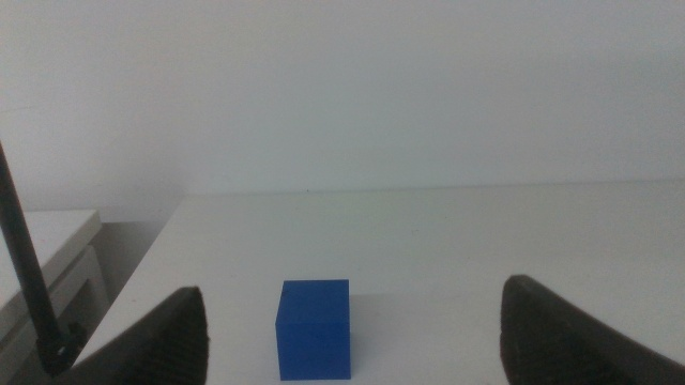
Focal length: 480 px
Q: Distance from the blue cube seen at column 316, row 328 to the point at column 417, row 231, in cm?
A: 25.1 cm
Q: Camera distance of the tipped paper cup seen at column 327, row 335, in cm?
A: I can't see the tipped paper cup here.
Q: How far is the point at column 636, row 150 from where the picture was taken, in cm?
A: 63.9 cm
